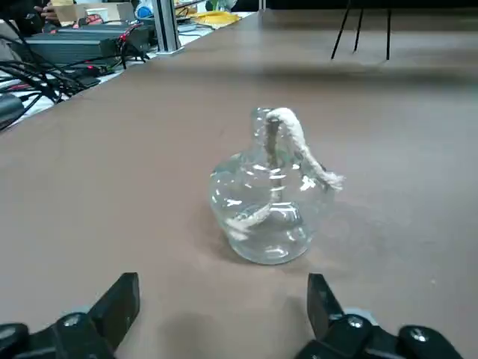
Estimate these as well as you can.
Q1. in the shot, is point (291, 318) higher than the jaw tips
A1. No.

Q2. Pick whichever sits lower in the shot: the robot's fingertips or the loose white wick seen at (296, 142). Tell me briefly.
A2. In the shot, the robot's fingertips appear lower than the loose white wick seen at (296, 142).

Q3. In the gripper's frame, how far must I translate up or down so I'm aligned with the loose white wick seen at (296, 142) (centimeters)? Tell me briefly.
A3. The gripper should go 7.2 centimeters up.

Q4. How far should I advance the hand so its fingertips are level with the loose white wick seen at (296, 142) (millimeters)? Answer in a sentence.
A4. Depth-wise, along the approach, the loose white wick seen at (296, 142) lies in front of the fingers by 5 millimeters.

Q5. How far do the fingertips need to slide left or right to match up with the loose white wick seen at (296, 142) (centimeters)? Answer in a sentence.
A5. Compared with the fingertips, the loose white wick seen at (296, 142) sits off to the side by 3.7 centimeters right.

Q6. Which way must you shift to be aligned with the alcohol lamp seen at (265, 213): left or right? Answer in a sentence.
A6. In this image, the alcohol lamp seen at (265, 213) sits on the gripper's right.

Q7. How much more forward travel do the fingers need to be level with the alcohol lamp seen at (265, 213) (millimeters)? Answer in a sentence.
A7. Moving straight along its axis, the tool tip reaches the level of the alcohol lamp seen at (265, 213) after 14 millimeters.

